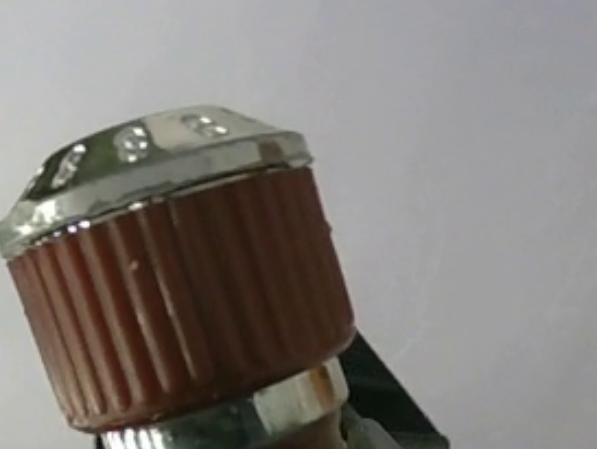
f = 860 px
The spot at pixel (x=7, y=309) appears at a camera distance of 82 centimeters.
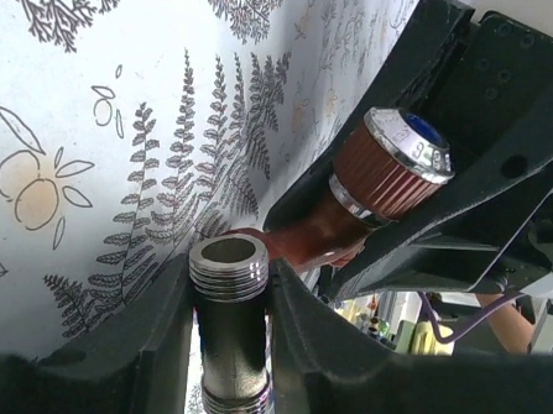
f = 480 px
The spot at pixel (x=541, y=62) appears at a camera distance of 19 centimeters.
